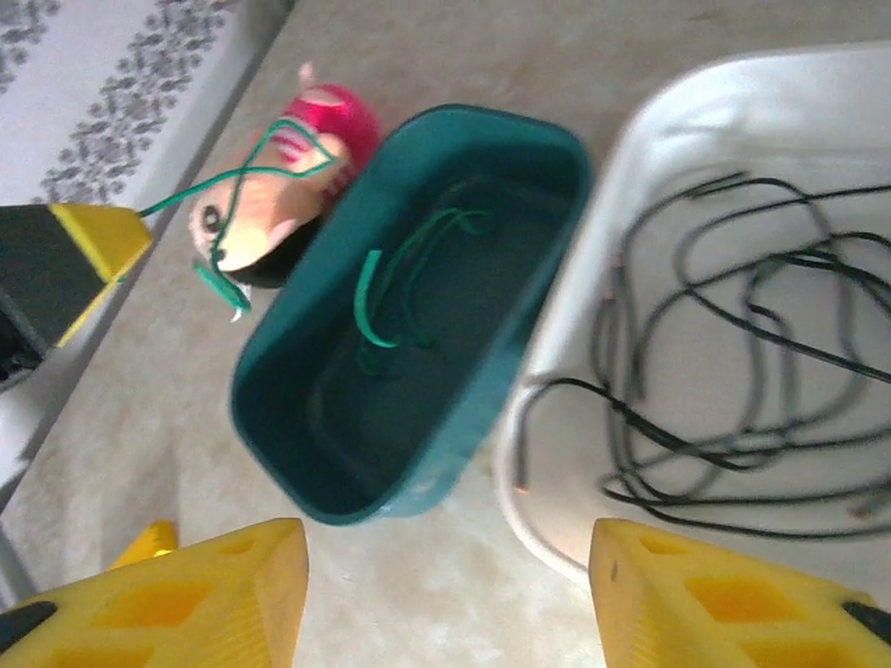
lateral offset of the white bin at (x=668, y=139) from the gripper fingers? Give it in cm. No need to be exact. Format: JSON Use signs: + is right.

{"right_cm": 11}

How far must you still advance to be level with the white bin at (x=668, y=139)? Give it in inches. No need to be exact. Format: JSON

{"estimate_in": 9}

